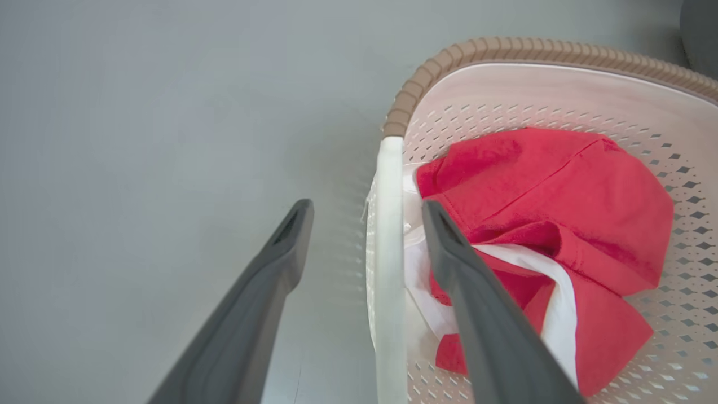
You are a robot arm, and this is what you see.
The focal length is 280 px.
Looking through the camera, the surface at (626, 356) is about 17.2 cm away.
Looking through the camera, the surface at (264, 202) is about 25.5 cm away.
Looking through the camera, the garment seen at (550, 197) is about 18.8 cm away.
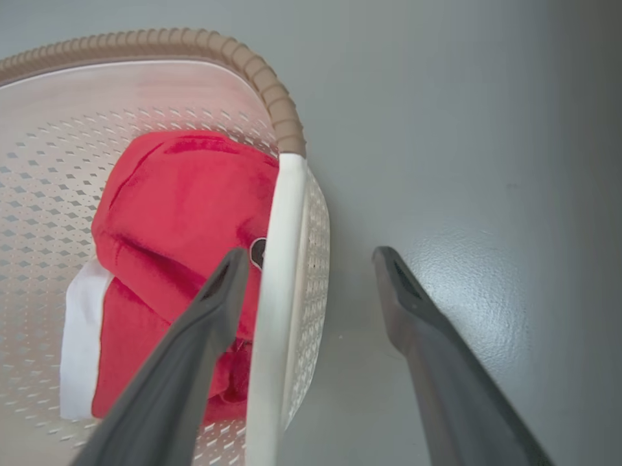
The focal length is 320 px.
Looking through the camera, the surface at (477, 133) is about 23.4 cm away.
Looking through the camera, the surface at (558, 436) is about 19.2 cm away.
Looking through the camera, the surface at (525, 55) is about 23.1 cm away.
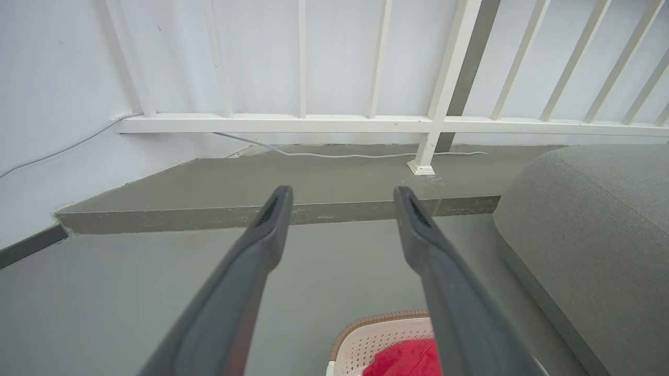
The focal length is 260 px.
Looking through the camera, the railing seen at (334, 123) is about 69.4 cm away.
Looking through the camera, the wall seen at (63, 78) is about 50.2 cm away.
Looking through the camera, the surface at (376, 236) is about 70.4 cm away.
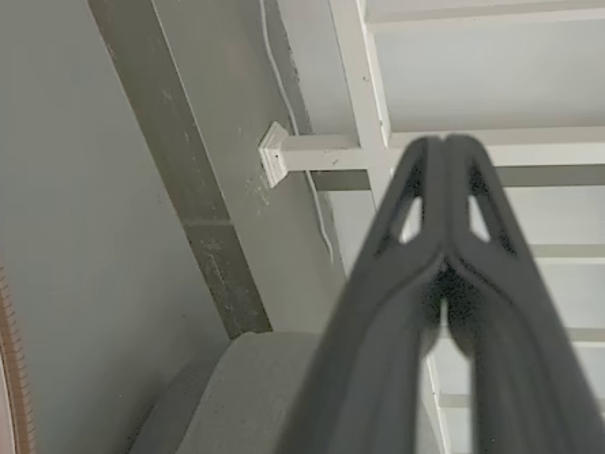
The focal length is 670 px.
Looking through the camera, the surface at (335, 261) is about 129.2 cm away.
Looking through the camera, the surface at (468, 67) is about 107.0 cm away.
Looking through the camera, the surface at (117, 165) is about 79.6 cm away.
